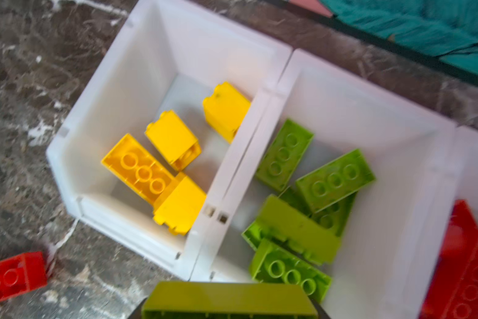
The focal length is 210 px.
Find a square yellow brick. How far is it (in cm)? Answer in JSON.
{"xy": [169, 135], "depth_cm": 18.7}
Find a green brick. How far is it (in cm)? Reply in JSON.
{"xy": [292, 140], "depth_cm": 20.4}
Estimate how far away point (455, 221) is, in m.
0.179
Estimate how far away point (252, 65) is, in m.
0.168
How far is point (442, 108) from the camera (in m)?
0.226
